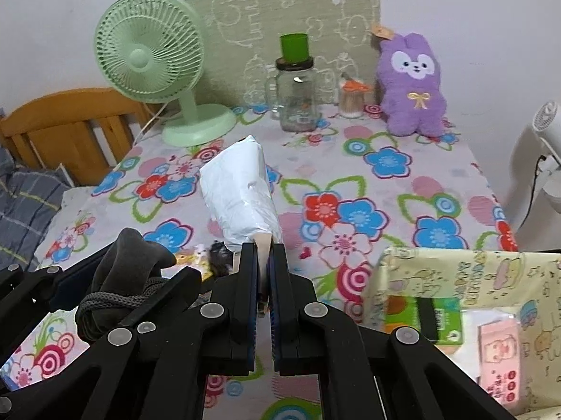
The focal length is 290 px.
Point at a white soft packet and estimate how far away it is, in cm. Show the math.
Location: (235, 191)
Opposite edges: (205, 202), (269, 188)
Span in the image = sqrt((269 - 205)**2 + (202 - 188)**2) = 66 px
Physical span ~ 3.2 cm
Depth = focal length * physical span / span in the image = 290 * 3.2 / 66 = 14.1 cm
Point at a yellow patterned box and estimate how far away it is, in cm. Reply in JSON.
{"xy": [418, 270], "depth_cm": 21.0}
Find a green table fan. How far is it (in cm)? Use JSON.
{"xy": [148, 36], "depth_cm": 40.8}
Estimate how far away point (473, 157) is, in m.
0.432
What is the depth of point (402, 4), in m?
0.482
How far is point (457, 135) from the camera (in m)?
0.492
